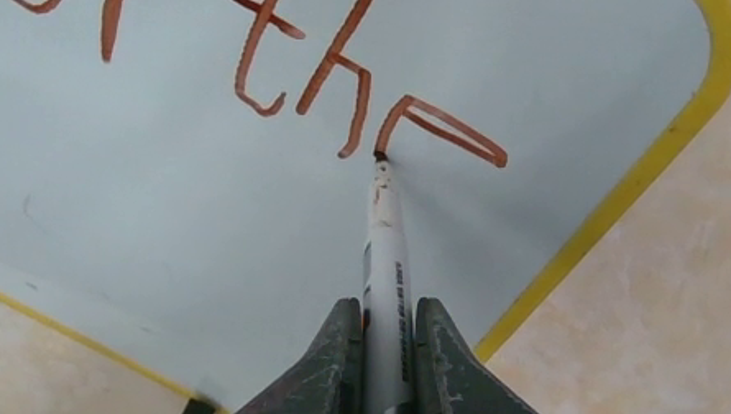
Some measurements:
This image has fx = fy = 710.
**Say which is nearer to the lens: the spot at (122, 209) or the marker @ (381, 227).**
The marker @ (381, 227)

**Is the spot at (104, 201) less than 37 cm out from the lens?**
Yes

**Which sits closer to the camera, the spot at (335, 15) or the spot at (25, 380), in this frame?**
The spot at (335, 15)

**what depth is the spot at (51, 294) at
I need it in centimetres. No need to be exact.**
32 cm

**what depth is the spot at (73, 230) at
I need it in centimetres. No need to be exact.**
27 cm

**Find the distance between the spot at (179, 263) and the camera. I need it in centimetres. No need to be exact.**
26 cm

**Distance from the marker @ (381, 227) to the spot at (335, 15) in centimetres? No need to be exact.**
5 cm

